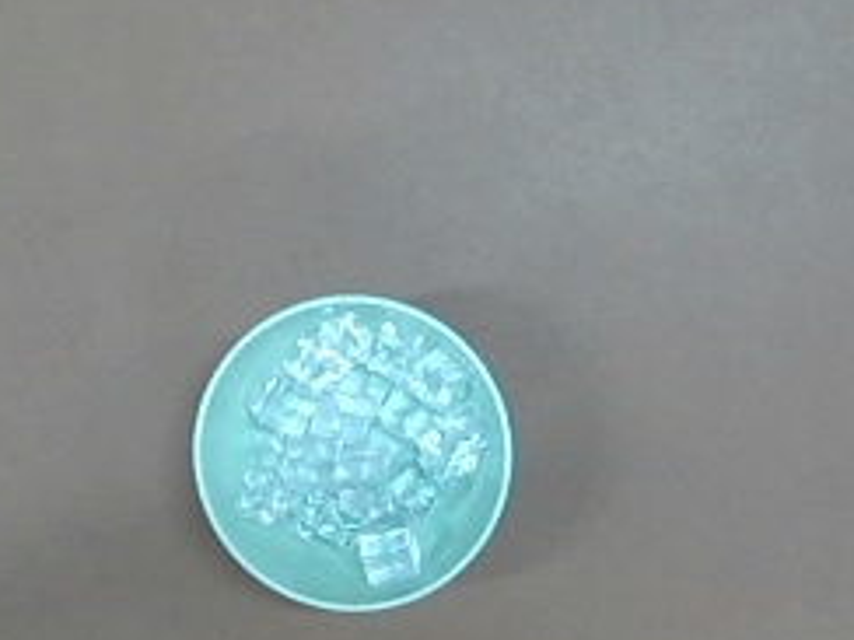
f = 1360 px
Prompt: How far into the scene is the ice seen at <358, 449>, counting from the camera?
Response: 58.9 centimeters

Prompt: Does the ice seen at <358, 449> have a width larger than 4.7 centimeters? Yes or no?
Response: yes

